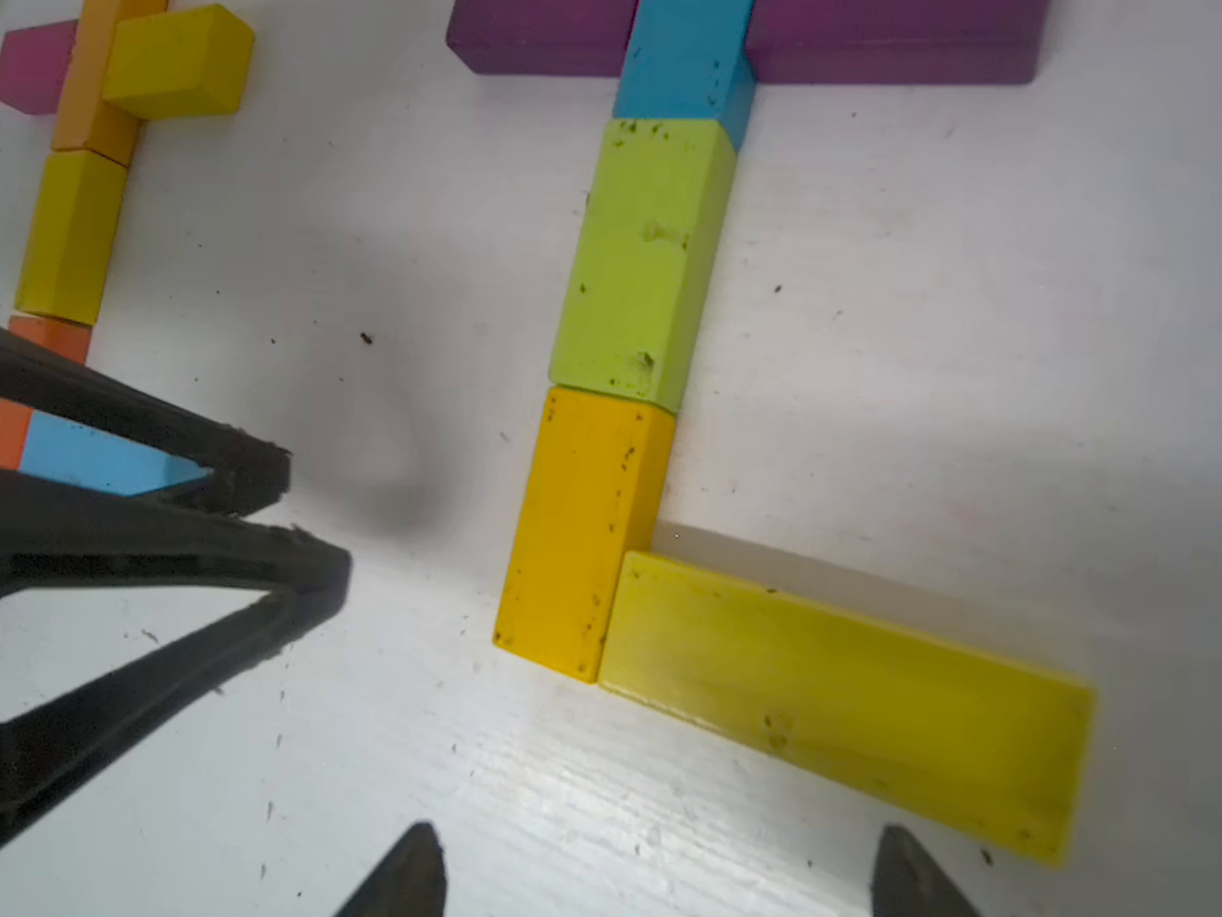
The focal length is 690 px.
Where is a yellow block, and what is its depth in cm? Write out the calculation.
Pixel: (945, 729)
Edges: (824, 776), (871, 620)
Size in pixels = √((871 - 824)² + (776 - 620)²) = 163 px
True size ≈ 2.9 cm
Depth = focal length · true size / size in pixels = 690 · 2.9 / 163 = 12.3 cm
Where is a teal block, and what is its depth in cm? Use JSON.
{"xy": [687, 76], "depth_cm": 15.8}
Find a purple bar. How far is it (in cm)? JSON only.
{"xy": [545, 8], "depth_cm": 17.8}
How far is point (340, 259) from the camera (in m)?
0.217
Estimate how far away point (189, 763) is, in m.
0.219
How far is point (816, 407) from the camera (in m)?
0.151
